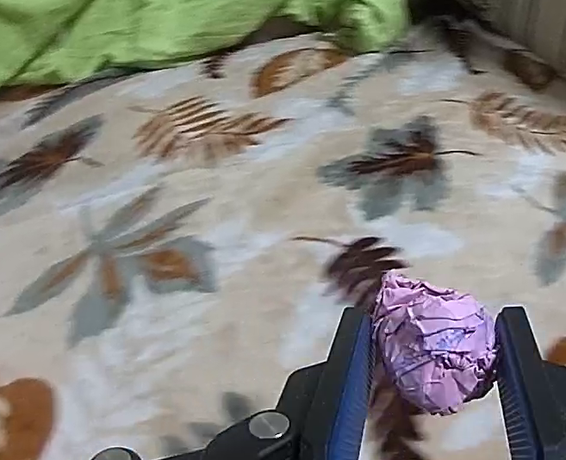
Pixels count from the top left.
The pink wad at (433, 351) lies at a distance from the spot at pixel (513, 50) of about 762 millimetres.
Of the two, the pink wad at (433, 351) and the spot at pixel (115, 381), the one nearest the camera is the pink wad at (433, 351).
From the viewpoint of this photo, the spot at pixel (497, 190) is 429 millimetres away.
Depth comparison of the spot at pixel (460, 287) and the spot at pixel (513, 50): the farther is the spot at pixel (513, 50).
When the spot at pixel (276, 438) and the spot at pixel (148, 152) are compared by distance to the camera, the closer is the spot at pixel (276, 438).
